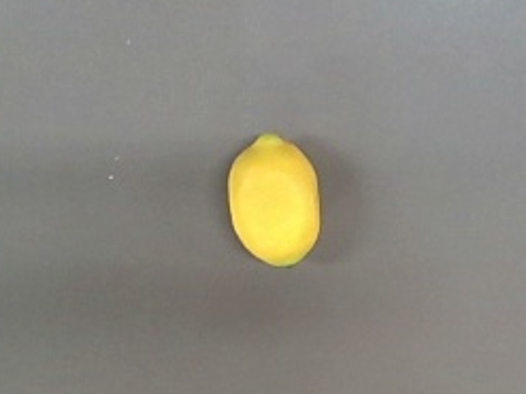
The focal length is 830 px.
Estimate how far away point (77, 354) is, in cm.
62.1
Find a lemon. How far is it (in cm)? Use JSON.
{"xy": [273, 182], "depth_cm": 54.6}
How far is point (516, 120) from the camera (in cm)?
58.9
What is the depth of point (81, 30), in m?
0.58
